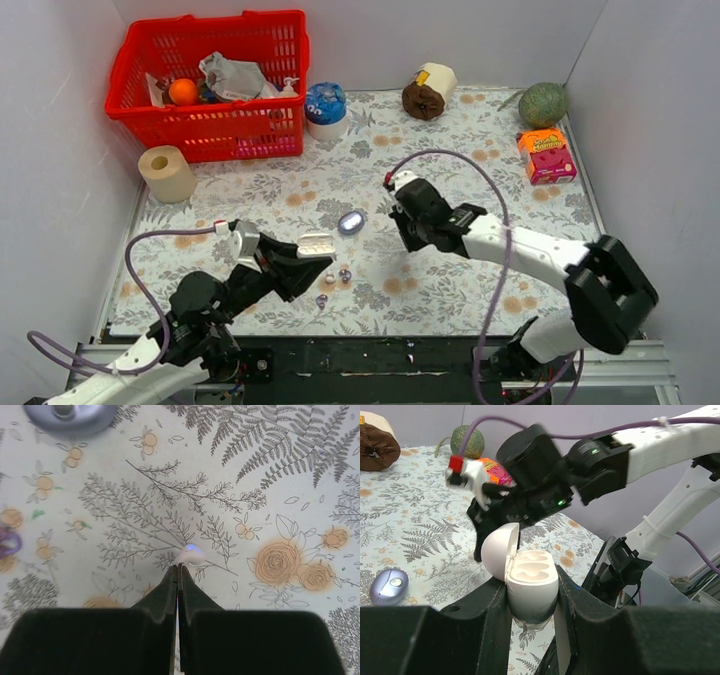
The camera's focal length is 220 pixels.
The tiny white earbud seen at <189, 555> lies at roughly 20 cm from the camera.
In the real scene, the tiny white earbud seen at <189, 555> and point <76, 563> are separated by 10 cm, point to point.
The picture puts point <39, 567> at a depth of 20 cm.
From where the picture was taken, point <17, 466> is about 18 cm away.
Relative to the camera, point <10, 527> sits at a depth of 19 cm.
